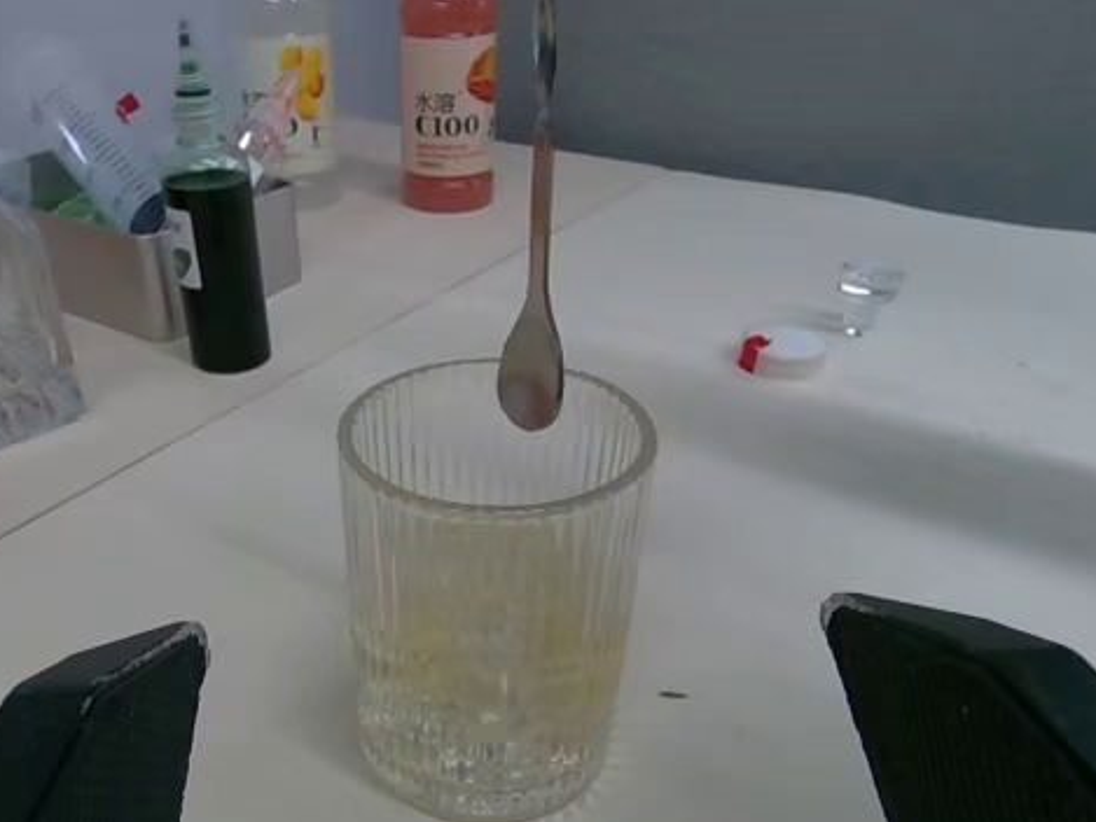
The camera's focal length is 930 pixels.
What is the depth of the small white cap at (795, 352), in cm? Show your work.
Real size ≈ 3.7 cm
Endpoints: (741, 352), (826, 352)
Size in pixels = 826 - 741 = 85 px
Distance from the camera = focal length × real size / size in pixels = 930 × 3.7 / 85 = 40.5 cm
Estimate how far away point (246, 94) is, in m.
0.58
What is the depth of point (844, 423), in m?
0.38
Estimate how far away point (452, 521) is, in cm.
17.9
